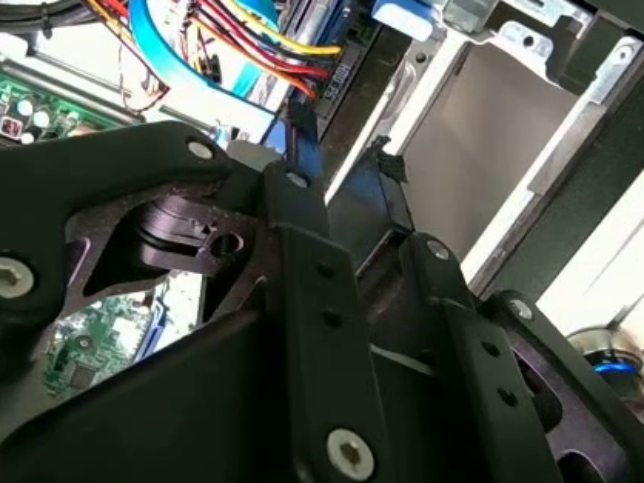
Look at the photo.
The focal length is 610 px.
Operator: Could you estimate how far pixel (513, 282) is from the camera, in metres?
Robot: 0.201 m
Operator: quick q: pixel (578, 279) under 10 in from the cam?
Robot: no
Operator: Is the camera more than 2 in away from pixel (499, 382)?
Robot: yes
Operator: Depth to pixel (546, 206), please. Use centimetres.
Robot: 18.8 cm
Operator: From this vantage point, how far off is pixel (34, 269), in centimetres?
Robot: 6.9 cm
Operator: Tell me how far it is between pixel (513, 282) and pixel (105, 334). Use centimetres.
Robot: 29.1 cm
